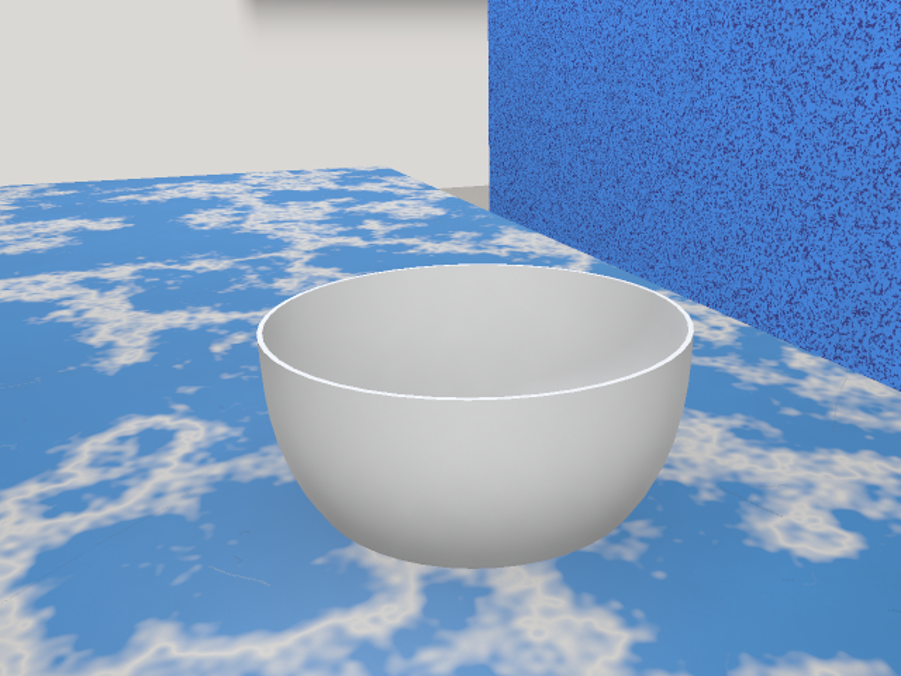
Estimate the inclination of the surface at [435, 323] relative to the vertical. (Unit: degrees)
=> 7
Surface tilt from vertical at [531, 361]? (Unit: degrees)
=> 17
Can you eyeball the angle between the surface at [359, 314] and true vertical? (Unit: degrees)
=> 3
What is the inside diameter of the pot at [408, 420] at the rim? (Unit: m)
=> 0.127
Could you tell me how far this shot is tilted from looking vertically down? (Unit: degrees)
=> 71
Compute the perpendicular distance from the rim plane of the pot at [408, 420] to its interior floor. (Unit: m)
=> 0.052
